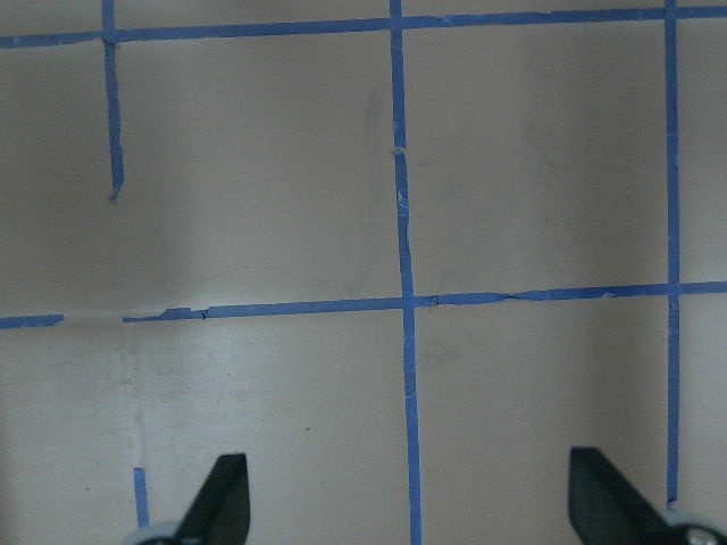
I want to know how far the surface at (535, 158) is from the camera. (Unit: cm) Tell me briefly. Depth: 46.0 cm.
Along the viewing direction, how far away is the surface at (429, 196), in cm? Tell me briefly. 46.0 cm.
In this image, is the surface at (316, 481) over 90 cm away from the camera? no
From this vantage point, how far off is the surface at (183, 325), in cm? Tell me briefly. Estimated at 46.3 cm.
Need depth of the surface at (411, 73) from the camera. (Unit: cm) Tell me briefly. The depth is 45.2 cm.
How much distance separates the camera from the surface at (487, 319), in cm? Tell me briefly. 47.0 cm.
